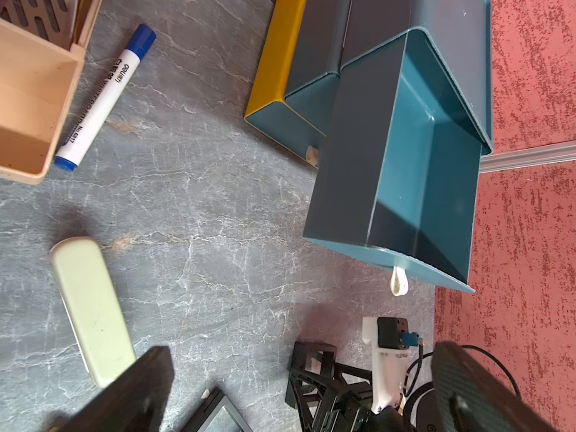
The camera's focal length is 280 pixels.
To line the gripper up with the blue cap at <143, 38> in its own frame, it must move 4 in up.
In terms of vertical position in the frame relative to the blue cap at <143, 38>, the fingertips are further down.
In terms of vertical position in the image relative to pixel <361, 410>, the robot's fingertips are further up.
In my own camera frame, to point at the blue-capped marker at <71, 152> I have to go up.
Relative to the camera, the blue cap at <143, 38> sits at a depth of 10 in.
